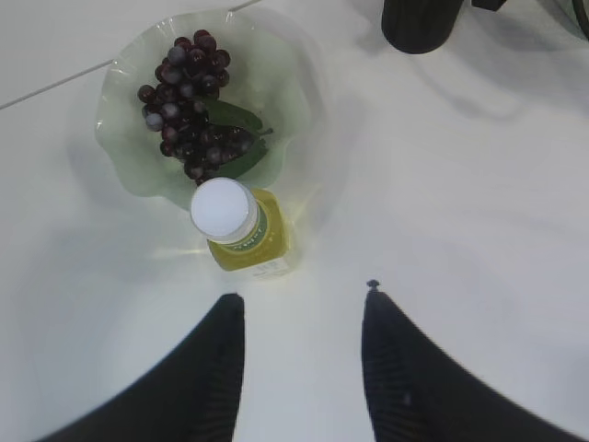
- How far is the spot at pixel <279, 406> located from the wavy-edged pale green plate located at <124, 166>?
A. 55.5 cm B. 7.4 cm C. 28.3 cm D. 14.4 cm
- C
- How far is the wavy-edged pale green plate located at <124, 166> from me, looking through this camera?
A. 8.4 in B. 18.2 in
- B
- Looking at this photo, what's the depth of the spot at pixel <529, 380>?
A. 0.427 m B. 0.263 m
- A
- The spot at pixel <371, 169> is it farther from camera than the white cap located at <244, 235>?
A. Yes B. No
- A
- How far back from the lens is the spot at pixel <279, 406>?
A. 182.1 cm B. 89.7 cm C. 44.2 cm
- C
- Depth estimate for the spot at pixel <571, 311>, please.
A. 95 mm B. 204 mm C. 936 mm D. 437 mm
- D
